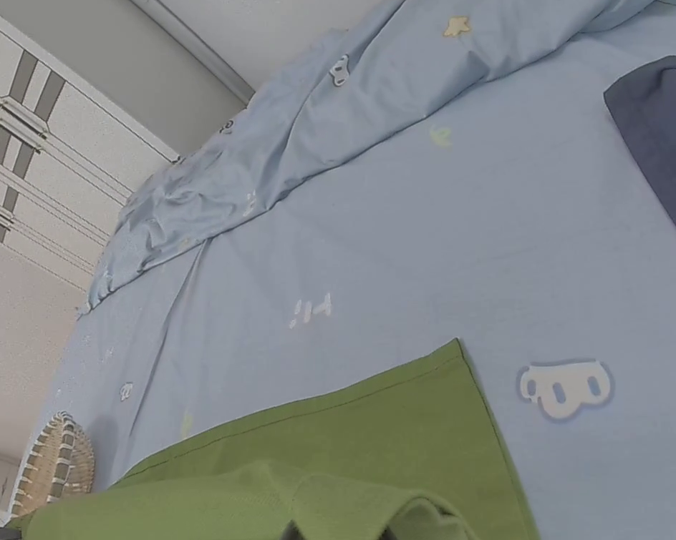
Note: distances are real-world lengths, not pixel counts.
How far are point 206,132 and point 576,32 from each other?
1299mm

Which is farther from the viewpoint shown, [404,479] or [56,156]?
[56,156]

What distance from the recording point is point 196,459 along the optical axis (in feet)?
1.052

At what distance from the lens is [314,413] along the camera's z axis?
27.3 cm

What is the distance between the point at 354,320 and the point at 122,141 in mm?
1283

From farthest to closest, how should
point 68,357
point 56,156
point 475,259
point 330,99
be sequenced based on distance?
point 56,156
point 68,357
point 330,99
point 475,259

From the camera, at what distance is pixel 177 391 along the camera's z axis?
0.428 metres

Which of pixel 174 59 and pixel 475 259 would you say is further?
pixel 174 59

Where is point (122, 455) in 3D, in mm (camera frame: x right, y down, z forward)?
(-306, 253, 430)

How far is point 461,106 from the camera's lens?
1.304ft

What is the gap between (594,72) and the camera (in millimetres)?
297

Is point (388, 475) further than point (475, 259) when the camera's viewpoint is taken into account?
No

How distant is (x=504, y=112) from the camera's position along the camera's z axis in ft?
1.134

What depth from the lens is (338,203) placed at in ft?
1.422

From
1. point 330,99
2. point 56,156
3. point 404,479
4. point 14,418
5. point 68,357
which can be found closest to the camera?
point 404,479

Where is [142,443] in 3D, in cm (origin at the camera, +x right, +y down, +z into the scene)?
(-25.8, 22.1, 41.4)

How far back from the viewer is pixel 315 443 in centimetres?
25.2

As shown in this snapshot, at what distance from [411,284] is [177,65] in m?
1.499

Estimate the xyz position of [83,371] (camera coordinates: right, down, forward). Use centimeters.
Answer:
(-63.4, 23.5, 77.9)

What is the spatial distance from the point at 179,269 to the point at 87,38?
41.00 inches

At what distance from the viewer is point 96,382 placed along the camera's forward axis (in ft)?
2.191

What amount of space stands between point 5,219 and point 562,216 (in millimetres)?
2402

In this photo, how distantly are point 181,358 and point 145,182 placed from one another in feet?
3.351
